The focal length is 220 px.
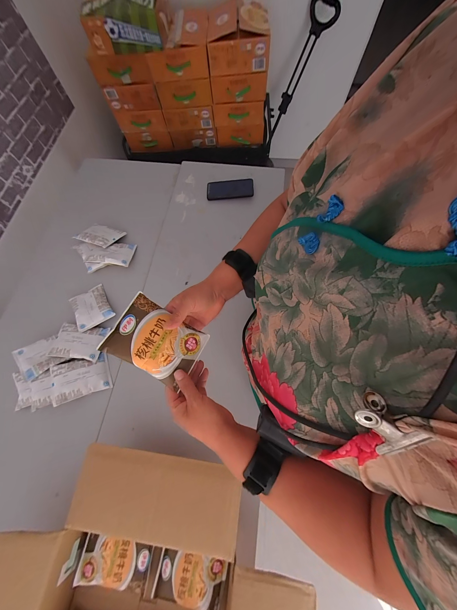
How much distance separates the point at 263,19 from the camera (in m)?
0.87

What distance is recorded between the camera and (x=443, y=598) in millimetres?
148

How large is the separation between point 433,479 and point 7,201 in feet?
4.39

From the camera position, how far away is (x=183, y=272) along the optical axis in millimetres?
684

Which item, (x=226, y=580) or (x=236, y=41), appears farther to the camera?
(x=236, y=41)

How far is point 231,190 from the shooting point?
0.77 metres

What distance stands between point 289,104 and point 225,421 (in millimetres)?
1656

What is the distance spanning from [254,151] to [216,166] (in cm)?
66.5

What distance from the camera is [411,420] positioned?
13.5cm

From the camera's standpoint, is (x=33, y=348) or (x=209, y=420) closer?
(x=209, y=420)

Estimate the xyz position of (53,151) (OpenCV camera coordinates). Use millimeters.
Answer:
(-830, -726, 1028)

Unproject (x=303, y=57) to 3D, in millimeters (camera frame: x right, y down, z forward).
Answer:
(374, -1235, 1083)

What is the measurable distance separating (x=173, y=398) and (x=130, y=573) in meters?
0.38

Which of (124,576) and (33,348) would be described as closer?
(124,576)

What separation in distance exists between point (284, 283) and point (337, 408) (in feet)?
0.44

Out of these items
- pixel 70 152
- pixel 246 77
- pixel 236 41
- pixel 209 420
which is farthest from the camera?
pixel 70 152

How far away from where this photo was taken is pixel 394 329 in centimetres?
15.7

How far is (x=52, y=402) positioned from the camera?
0.53m

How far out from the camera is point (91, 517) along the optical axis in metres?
0.38

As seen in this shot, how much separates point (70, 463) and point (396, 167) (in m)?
0.78

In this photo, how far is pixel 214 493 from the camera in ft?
1.28

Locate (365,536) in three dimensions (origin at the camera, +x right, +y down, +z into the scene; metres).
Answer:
(0.139, 0.235, 0.220)

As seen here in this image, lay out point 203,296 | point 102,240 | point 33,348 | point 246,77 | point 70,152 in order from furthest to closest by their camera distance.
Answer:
1. point 70,152
2. point 246,77
3. point 102,240
4. point 33,348
5. point 203,296
